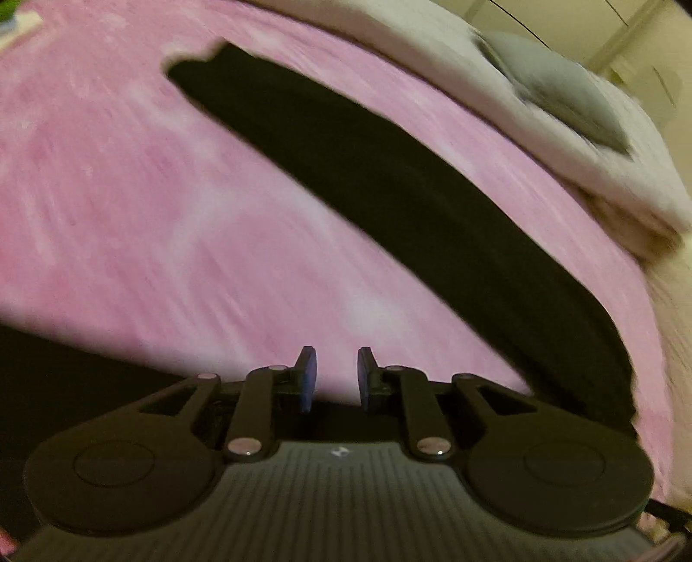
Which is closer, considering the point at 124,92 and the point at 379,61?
the point at 124,92

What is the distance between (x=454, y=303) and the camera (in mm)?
306

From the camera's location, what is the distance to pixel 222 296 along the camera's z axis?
213 millimetres

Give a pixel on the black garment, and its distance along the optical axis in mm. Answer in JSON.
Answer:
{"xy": [389, 195], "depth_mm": 332}

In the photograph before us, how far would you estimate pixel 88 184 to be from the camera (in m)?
0.20

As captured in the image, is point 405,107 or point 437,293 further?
point 405,107

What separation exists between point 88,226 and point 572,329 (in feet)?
1.92

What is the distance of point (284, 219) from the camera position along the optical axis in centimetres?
26.6

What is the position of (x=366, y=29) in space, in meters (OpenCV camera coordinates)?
(0.047, -0.449, 0.456)

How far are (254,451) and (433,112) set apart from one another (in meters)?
0.54

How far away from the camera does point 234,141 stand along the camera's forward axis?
0.28 meters

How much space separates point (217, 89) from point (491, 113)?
0.52 m

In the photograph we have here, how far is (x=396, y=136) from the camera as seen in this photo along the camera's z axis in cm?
38.7

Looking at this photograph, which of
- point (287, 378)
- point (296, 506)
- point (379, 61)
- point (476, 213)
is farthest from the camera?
point (379, 61)

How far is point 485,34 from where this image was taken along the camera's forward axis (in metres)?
0.66

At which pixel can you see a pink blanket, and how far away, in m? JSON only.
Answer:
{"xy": [130, 195], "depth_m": 0.211}

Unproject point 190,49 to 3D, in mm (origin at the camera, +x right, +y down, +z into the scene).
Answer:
(-200, -303, 317)

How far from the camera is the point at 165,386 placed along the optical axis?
0.17 m

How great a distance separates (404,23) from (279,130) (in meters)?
0.39
